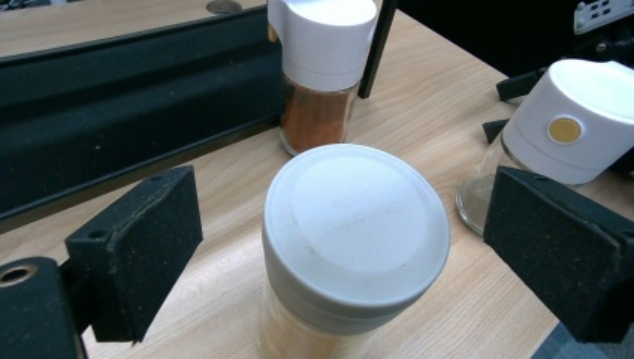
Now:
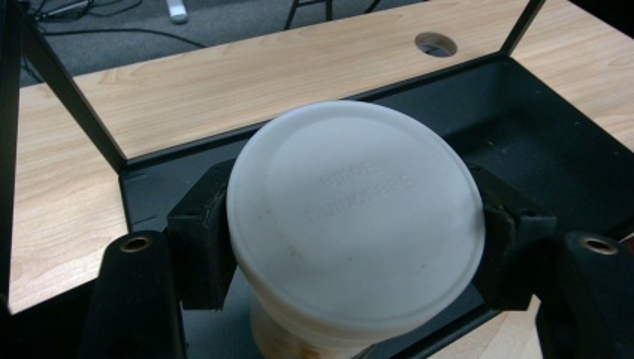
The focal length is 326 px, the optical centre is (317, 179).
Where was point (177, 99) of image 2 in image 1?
out of view
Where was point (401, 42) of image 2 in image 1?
[190, 7]
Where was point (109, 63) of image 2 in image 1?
out of view
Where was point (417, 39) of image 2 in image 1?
[210, 5]
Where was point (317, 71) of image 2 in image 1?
[109, 26]
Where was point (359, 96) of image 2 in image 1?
[129, 36]
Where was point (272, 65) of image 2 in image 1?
[67, 22]
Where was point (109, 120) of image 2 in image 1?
out of view
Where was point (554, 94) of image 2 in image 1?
hidden
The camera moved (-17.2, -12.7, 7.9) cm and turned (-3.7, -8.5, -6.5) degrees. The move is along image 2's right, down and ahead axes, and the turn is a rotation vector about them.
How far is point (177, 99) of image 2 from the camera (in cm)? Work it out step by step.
Same point in image 1: out of view, so can't triangulate
Estimated depth ~ 29.9 cm
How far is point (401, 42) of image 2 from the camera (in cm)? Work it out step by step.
Same point in image 1: (190, 7)
Lens distortion: small
Without the rotation = (190, 7) rotated by (3.7, 8.5, 6.5) degrees = (260, -24)
Parallax in x = 260 - 401 = -141 px
Pixels from centre = 260 - 317 = -57 px
Depth = (focal length * move right - pixels from centre * move ahead) / parallax = (326 * (-17.2) - (-57) * 7.9) / (-141) = (-5607.2 - (-450.3)) / (-141) = -5156.9 / (-141) = 36.6 cm
